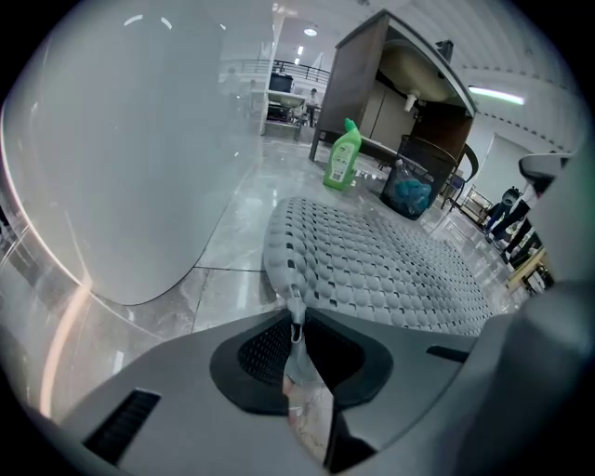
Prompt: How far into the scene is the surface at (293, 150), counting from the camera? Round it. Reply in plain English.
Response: Approximately 41 in.

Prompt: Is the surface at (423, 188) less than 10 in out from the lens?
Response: no

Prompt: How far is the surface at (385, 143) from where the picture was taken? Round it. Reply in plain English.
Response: The depth is 32 in.

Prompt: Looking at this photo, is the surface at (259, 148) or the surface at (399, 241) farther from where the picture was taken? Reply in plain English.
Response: The surface at (259, 148) is the farther one.

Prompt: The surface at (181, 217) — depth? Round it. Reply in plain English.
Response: I'd estimate 5 in.

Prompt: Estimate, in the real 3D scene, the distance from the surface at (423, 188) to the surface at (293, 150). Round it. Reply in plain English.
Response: They're about 39 in apart.

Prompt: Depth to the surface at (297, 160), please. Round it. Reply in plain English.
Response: Close to 29 in.

